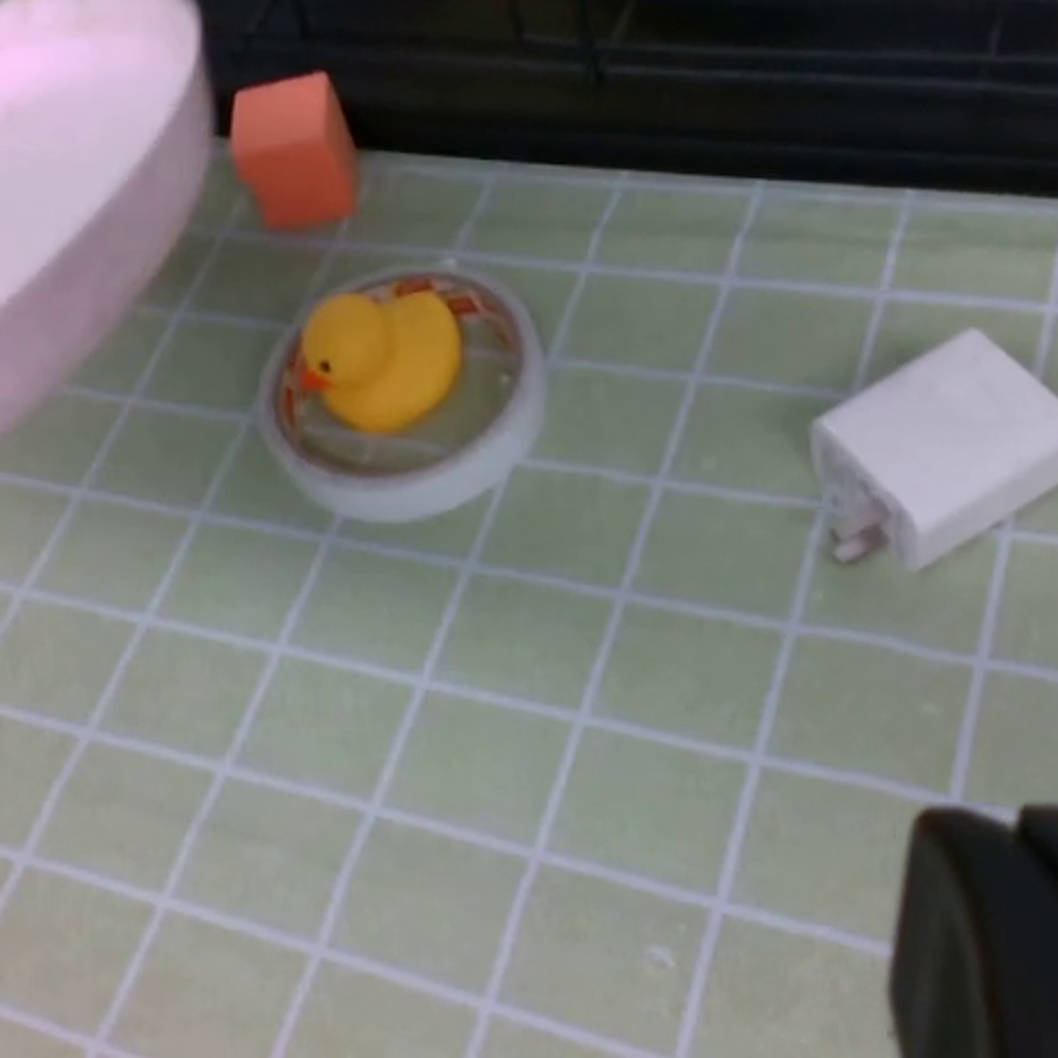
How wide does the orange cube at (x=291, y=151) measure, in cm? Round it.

Around 4 centimetres

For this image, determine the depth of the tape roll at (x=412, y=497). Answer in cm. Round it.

Around 41 centimetres

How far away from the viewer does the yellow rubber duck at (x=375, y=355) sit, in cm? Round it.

Around 41 centimetres

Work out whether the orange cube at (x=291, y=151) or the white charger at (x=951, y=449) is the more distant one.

The orange cube

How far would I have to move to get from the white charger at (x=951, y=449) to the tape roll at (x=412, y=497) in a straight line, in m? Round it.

Around 0.15 metres

